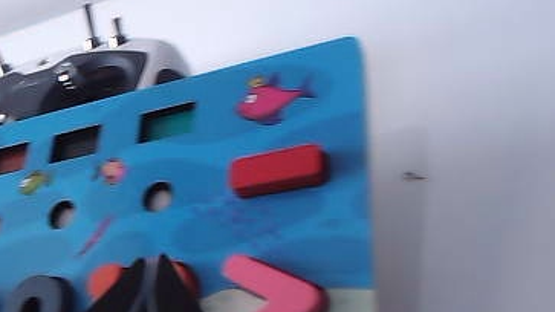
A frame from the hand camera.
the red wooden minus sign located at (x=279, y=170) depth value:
228 mm
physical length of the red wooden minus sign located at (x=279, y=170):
33 mm
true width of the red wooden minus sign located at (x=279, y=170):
13 mm
